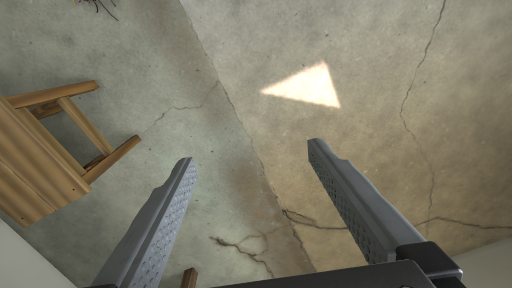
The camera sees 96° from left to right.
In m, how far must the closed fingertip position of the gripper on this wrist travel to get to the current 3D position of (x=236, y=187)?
1.037

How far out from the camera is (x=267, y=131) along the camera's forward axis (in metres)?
1.074

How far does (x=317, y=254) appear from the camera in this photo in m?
1.373

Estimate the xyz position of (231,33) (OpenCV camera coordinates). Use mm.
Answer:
(-96, -434, 916)

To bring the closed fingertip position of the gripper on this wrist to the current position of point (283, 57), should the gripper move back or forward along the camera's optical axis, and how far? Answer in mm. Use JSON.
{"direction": "forward", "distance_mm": 790}

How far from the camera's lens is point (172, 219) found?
11.4cm

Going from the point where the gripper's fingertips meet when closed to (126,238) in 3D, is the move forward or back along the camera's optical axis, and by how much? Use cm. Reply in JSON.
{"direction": "back", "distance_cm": 7.4}

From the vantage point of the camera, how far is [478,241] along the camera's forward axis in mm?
1390

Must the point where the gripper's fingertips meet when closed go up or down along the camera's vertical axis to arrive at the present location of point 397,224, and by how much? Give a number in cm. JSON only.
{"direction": "down", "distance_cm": 1.7}

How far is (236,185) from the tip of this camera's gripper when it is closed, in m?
1.030

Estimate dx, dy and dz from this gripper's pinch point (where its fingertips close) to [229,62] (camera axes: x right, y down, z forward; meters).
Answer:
(-0.105, -0.345, 0.788)

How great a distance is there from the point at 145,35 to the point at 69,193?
0.620m

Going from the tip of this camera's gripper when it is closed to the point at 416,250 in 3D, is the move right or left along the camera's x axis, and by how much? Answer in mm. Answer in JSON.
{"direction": "right", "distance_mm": 51}

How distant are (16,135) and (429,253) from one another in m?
0.861

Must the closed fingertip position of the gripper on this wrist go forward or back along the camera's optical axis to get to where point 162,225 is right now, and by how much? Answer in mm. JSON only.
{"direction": "back", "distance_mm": 65}

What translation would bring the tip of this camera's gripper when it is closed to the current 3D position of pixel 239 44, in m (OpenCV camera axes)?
(-0.063, -0.408, 0.764)

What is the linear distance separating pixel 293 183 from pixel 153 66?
831 millimetres

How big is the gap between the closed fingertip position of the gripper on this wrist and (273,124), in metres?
0.905

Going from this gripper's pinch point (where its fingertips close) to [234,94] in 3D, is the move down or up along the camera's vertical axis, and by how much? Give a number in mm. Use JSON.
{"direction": "up", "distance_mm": 224}

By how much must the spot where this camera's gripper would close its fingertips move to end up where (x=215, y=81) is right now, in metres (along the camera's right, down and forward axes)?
(-0.167, -0.274, 0.814)
